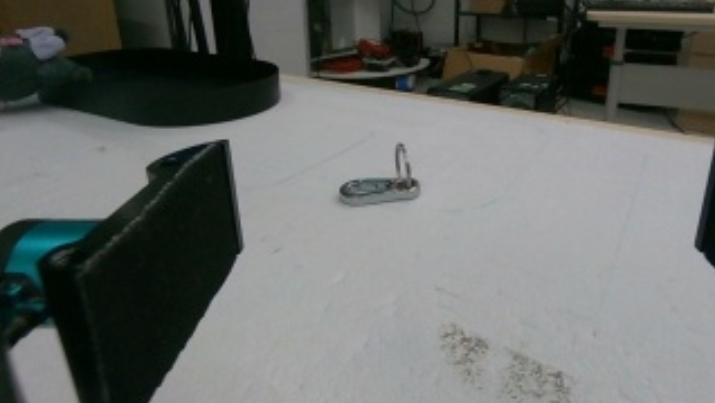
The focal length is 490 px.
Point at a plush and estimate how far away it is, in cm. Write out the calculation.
Pixel: (16, 64)
Opposite edges: (20, 29), (35, 90)
Apparent size = √((35 − 20)² + (90 − 29)²) = 63 px
Real size ≈ 6.0 cm
Depth = focal length × real size / apparent size = 490 × 6.0 / 63 = 46.7 cm
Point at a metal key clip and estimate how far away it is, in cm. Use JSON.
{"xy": [360, 190], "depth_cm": 29.3}
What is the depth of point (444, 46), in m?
3.53
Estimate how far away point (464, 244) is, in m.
0.25
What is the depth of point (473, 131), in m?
0.41
